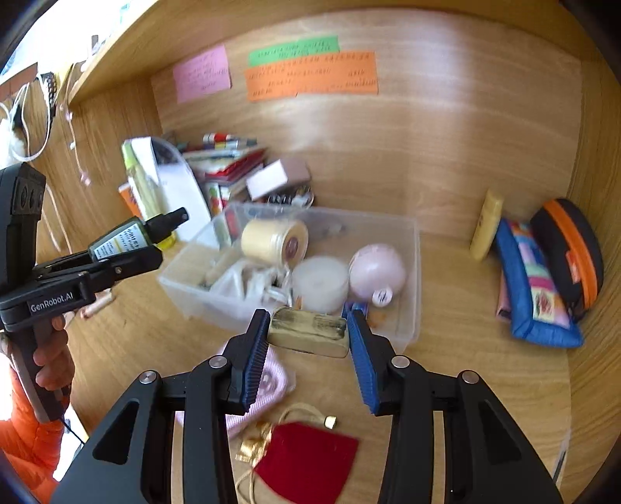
Query: Determine the length of the yellow roll. I need it in centimetres. No need to be exact. Just the number.
Result: 9
Query: Depth estimate for the white jar, please. I need it in centimetres. No need to be exact. Just the number.
Result: 25
Query: Determine the physical width of the yellow roll. I need it in centimetres. No need to be exact. Just the number.
Result: 6
Query: Find which of the yellow roll and the pink ball lies farther from the camera.
Result: yellow roll
Query: how far away is the red pouch from the camera in this shot
I need it in centimetres. No need to be exact. Just the number.
Result: 14
